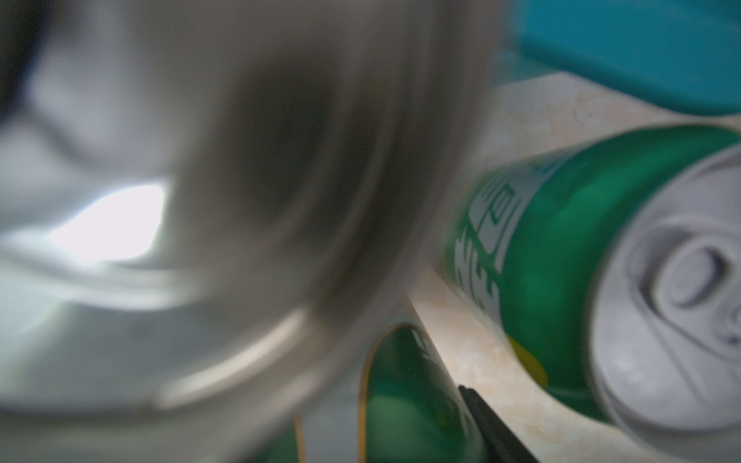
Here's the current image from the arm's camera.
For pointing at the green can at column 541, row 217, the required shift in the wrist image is up.
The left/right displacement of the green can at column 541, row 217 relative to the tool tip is 3.7 centimetres to the right.
